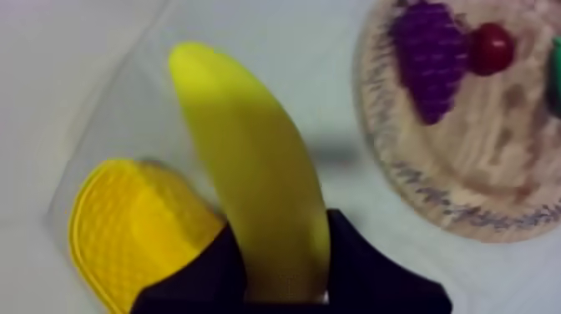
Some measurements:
Report the depth value at the spot at pixel (406,134). Answer in a sentence. It's roughly 0.315 m from the lens.
Report the depth value at the spot at pixel (303,61). Answer in a sentence. It's roughly 0.349 m from the lens.
Report the depth value at the spot at pixel (336,105). Answer in a sentence. It's roughly 0.343 m from the lens.
Report the depth value at the spot at pixel (75,176). Answer in a sentence. It's roughly 0.480 m from the lens.
Report the depth value at the spot at pixel (461,19). Answer in a sentence. It's roughly 0.284 m from the lens.
Report the depth value at the spot at pixel (144,24). Answer in a sentence. It's roughly 0.398 m from the lens.
how far is it the spot at pixel (336,105) to the spot at pixel (461,19)
Tell me briefly. Approximately 0.173 m.
